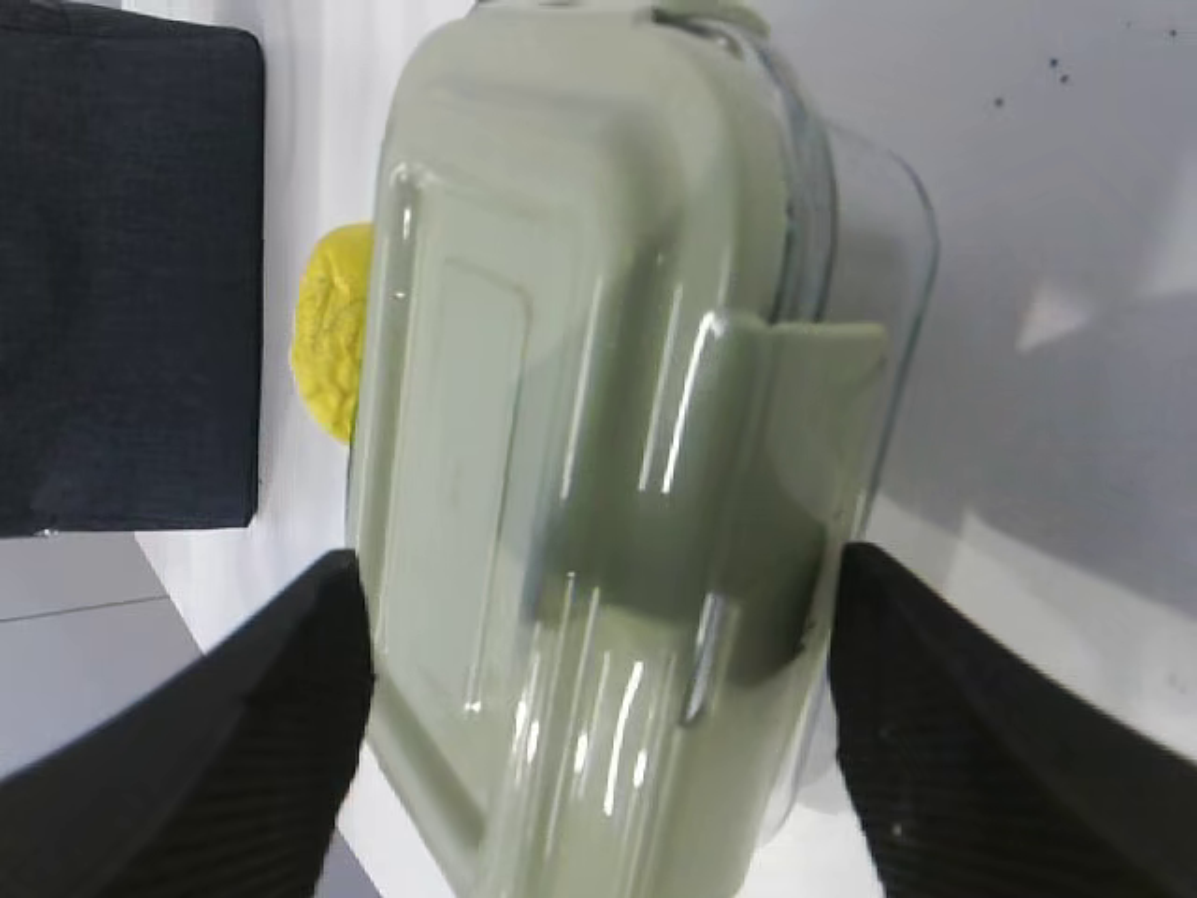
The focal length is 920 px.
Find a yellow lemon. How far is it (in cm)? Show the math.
Pixel: (330, 313)
Opposite edges: (320, 425), (337, 231)
Size in pixels = √((337 − 320)² + (425 − 231)²) = 195 px
True size ≈ 5.5 cm
Distance from the camera = focal length × true size / size in pixels = 920 × 5.5 / 195 = 25.9 cm
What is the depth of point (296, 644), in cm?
9.6
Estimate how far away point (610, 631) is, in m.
0.113
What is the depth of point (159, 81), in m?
0.398
